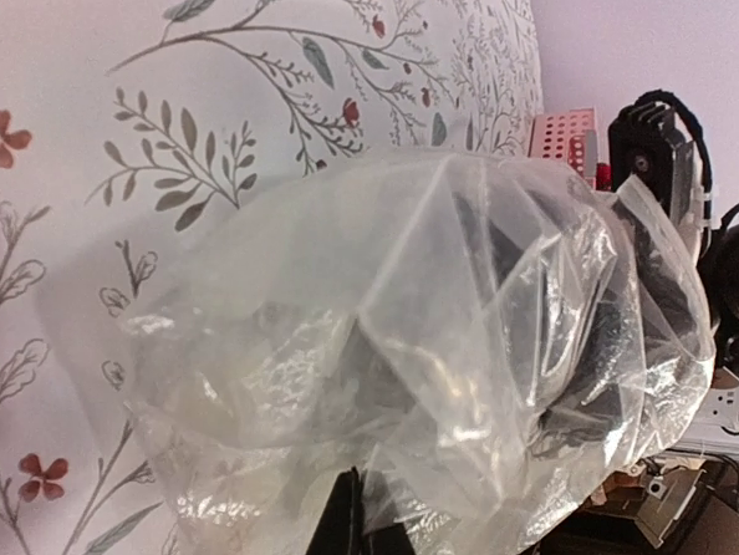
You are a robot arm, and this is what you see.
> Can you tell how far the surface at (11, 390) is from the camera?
6.6 centimeters
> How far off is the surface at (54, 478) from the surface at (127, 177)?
7.5 centimeters
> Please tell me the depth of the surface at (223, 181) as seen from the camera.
11.4 centimeters
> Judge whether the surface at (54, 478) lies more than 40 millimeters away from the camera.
Yes
